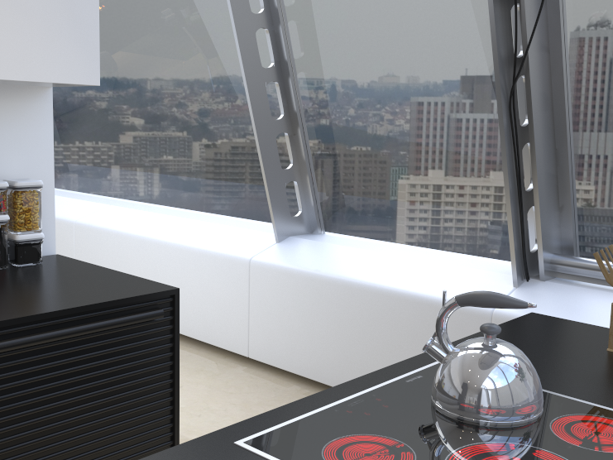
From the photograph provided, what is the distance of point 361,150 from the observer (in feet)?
13.1

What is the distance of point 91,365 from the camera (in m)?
2.24

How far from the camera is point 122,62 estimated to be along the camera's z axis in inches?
207

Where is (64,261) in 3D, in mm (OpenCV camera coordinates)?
(-926, 119, 2845)

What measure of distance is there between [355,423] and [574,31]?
2.22 metres

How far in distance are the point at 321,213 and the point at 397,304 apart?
110 cm

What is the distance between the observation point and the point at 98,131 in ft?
19.1

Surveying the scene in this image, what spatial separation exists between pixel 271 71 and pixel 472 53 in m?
1.23

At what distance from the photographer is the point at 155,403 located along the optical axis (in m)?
2.43

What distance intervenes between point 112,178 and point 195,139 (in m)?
1.27

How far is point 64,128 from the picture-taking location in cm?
619

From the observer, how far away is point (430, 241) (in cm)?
390

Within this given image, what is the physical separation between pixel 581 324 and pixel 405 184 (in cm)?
188

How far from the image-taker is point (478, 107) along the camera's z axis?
3401 millimetres

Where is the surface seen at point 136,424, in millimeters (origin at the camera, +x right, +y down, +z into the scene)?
(-548, 624, 2389)

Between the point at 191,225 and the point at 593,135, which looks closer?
the point at 593,135

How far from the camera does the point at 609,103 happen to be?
9.75ft

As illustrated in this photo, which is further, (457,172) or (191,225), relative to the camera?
(191,225)

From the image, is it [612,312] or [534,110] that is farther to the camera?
[534,110]

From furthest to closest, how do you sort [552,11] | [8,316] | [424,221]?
1. [424,221]
2. [552,11]
3. [8,316]

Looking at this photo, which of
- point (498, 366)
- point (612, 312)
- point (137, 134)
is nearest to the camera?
point (498, 366)

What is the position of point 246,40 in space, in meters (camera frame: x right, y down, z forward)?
(-0.32, -1.02, 3.93)

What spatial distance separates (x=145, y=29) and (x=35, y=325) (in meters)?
3.27
